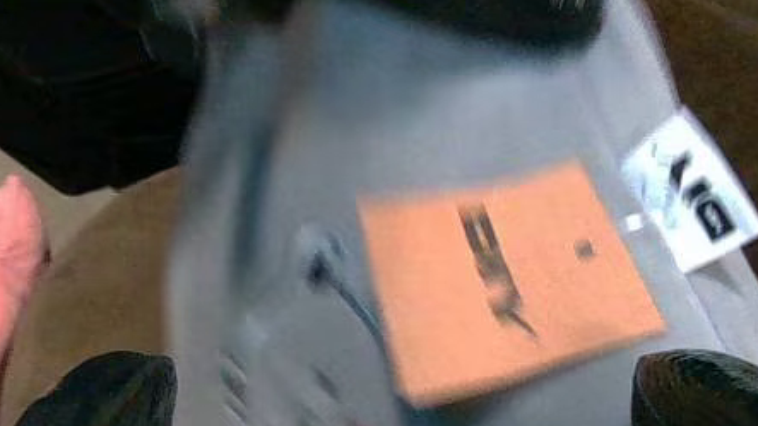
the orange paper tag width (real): 5 cm.
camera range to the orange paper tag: 13 cm.
